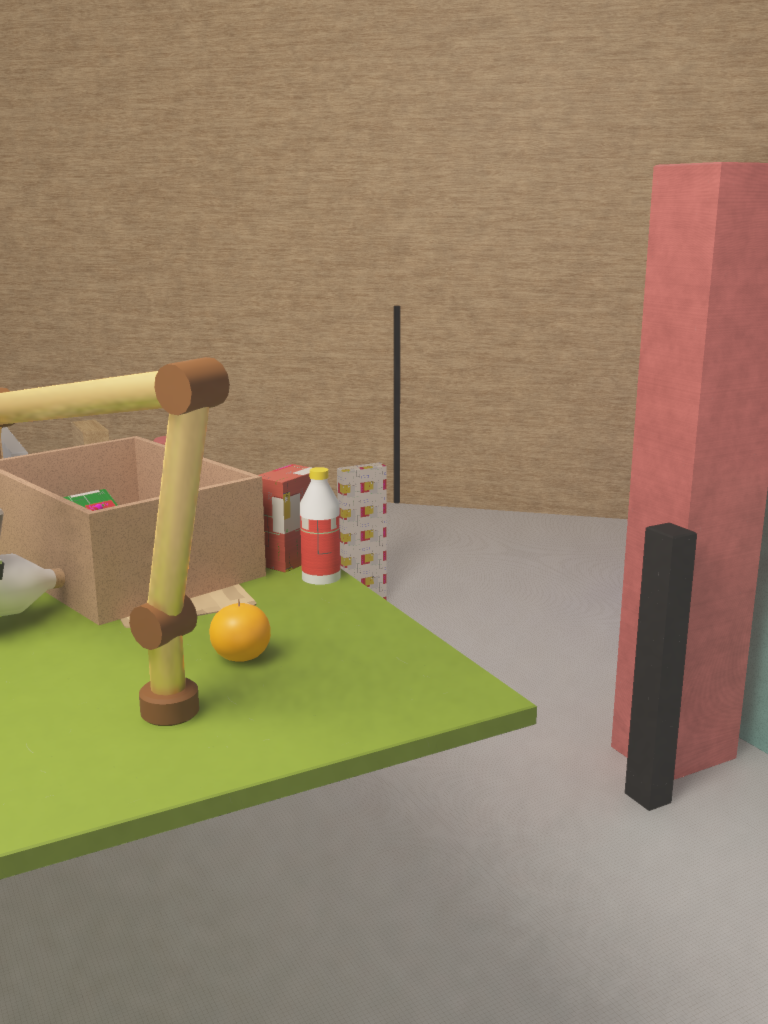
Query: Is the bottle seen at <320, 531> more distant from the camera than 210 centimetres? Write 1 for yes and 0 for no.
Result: 0
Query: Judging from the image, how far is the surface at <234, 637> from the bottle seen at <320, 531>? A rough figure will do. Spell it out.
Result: Thirty-three centimetres
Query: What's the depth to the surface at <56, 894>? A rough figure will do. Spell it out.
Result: Two hundred twenty centimetres
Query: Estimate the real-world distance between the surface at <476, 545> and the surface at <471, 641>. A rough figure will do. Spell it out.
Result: One hundred two centimetres
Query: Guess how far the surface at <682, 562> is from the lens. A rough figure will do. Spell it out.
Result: Two hundred thirty-one centimetres
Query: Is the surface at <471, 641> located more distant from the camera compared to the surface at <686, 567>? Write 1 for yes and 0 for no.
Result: 1
